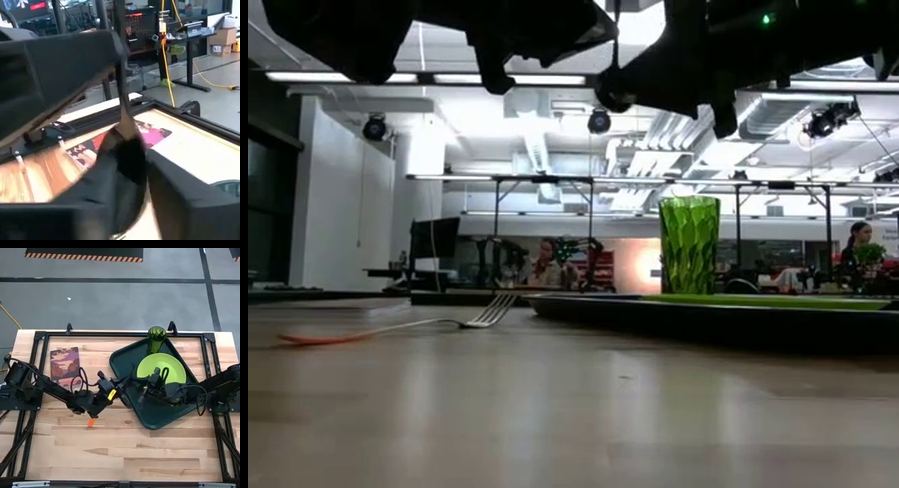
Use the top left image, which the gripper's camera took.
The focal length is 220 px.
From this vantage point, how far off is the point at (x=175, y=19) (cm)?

288.8 cm

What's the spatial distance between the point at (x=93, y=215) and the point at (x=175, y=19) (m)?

3.235 m

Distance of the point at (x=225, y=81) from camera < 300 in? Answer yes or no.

yes

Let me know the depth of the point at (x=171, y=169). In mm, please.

81 mm

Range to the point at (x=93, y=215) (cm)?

4.4 cm

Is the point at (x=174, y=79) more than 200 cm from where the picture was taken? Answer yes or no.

yes

